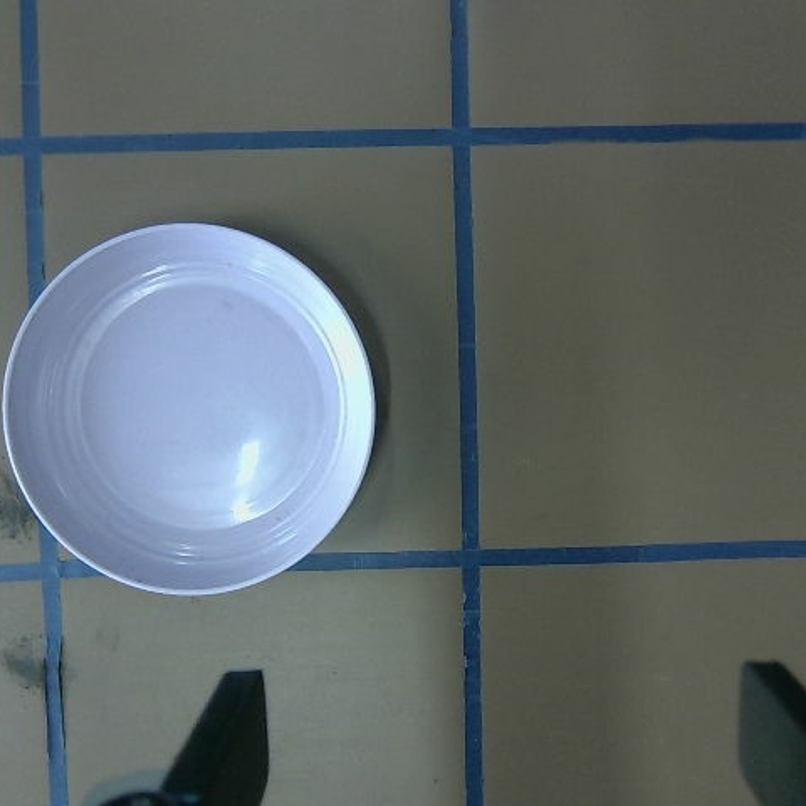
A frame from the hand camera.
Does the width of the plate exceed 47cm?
no

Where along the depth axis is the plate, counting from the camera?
43.9cm

